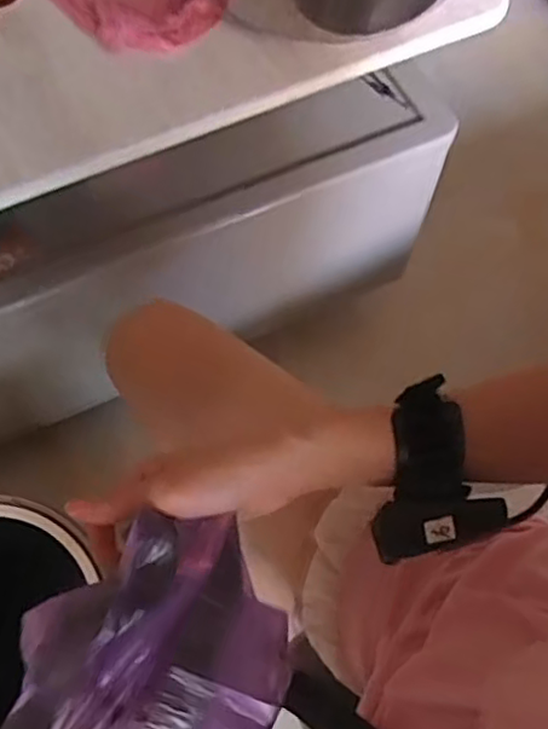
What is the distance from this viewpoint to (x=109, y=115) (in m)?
0.63

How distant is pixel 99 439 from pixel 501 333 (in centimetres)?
65.1

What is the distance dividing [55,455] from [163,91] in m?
0.47

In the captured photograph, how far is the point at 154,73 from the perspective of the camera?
2.164 feet

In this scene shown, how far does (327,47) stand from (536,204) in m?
0.68

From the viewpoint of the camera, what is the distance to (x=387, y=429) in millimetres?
397

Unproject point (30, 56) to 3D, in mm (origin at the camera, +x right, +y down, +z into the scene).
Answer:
(-219, -267, 667)

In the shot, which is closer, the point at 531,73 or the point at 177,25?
the point at 177,25

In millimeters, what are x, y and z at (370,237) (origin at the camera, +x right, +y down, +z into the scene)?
(114, -145, 917)

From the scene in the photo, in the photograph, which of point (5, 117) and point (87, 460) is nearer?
point (5, 117)

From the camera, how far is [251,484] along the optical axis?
38.9 cm

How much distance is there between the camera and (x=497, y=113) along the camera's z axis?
129.6cm

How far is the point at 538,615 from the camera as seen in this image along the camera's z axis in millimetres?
399

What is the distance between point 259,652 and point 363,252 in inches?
25.33

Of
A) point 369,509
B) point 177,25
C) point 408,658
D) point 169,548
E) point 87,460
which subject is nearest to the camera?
point 169,548

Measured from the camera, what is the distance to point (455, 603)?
424 millimetres

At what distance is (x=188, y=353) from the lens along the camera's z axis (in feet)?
1.88

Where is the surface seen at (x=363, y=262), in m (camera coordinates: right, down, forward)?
(0.110, -0.120, 0.953)

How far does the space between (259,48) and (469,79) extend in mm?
728

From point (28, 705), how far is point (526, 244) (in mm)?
1105

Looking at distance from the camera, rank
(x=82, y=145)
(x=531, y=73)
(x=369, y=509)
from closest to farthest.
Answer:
(x=369, y=509)
(x=82, y=145)
(x=531, y=73)

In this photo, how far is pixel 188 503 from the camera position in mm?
380

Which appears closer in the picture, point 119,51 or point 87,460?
point 119,51
